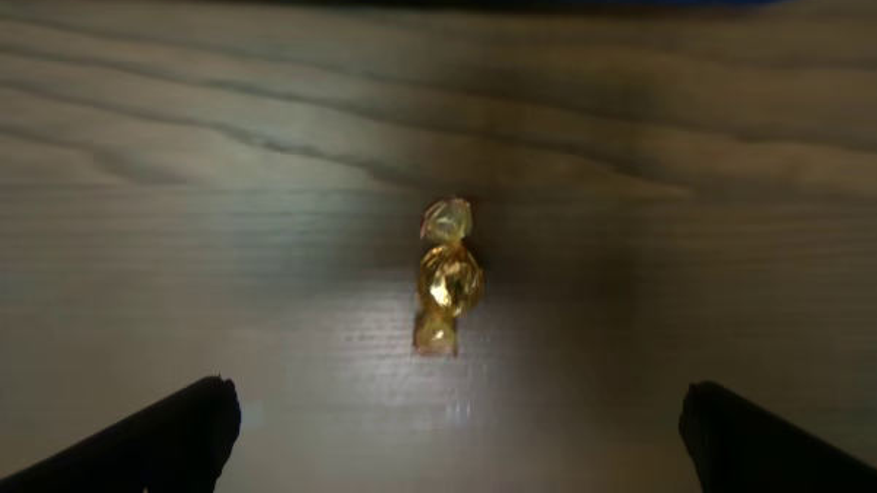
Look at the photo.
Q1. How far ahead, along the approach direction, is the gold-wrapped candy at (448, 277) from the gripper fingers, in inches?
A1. 2.3 in

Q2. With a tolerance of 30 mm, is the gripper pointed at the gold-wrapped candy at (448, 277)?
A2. yes

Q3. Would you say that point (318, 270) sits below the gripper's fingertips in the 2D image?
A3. no

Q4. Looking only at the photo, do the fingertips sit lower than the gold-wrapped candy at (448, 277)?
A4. yes

